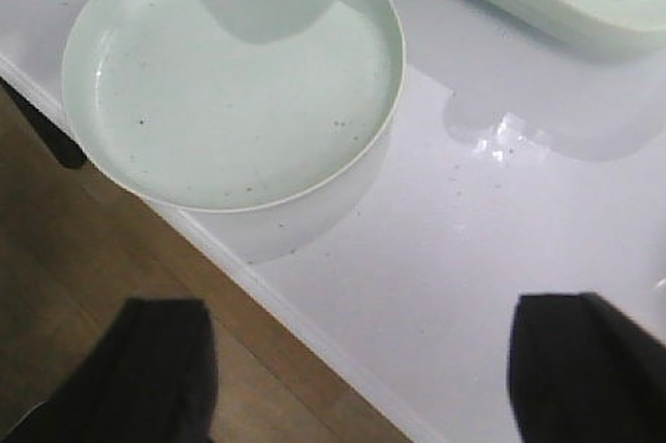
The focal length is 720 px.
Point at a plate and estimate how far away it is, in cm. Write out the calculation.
Position in the image: (235, 64)
Edge pixels: (62, 84), (404, 53)
Apparent size = sqrt((404 - 62)^2 + (84 - 53)^2) = 343 px
Physical size: about 18.5 cm
Distance = focal length * physical size / apparent size = 720 * 18.5 / 343 = 38.8 cm
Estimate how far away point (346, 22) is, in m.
0.417
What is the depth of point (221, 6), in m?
0.428
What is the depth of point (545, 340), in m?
0.098
